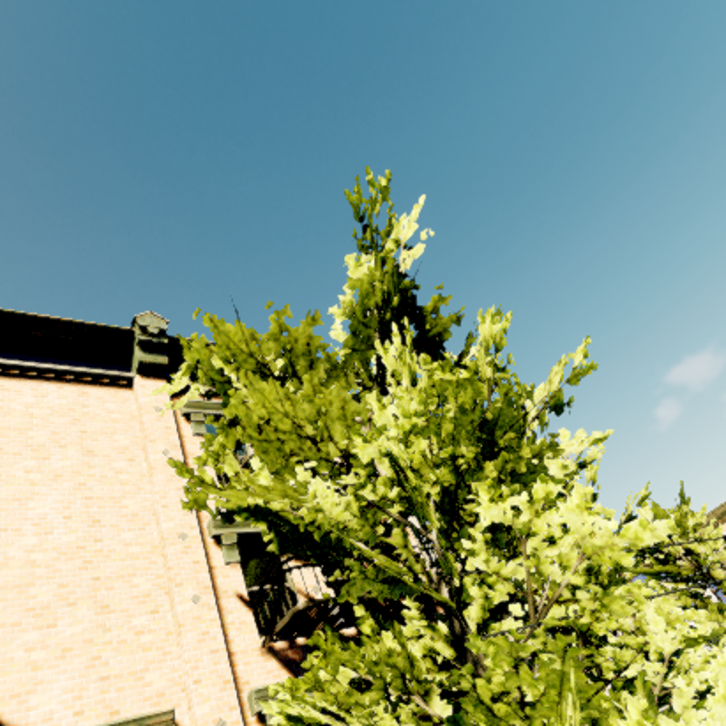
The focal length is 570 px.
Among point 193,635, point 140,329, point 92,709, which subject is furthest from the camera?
point 140,329

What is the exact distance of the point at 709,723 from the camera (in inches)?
218

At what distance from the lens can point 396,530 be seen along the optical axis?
19.3ft

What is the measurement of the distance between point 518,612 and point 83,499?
7213 mm

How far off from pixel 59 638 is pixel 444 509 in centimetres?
596

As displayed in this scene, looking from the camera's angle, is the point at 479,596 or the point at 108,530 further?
the point at 108,530

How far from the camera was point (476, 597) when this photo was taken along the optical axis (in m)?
7.19

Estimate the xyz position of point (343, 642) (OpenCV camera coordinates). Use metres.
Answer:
(-0.25, 3.29, 6.68)

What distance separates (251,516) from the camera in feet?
23.2

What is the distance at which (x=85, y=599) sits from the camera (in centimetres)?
838

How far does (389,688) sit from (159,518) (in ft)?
17.0

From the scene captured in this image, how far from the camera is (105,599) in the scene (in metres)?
8.53

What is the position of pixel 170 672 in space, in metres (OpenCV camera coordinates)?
(-2.90, 4.63, 8.31)

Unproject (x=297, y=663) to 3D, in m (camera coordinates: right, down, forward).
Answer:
(-1.13, 5.06, 9.49)

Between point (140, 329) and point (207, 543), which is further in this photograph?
point (140, 329)

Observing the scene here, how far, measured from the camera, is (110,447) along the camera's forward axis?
1058cm

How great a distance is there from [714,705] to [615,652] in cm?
85

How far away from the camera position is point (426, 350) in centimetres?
871

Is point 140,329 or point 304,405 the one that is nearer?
point 304,405

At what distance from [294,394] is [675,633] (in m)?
5.93

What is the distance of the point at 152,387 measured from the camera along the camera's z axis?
11957 mm

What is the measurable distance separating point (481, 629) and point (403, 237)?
18.7 ft

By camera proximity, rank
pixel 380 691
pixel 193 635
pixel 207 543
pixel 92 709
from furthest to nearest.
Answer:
pixel 207 543 → pixel 193 635 → pixel 92 709 → pixel 380 691
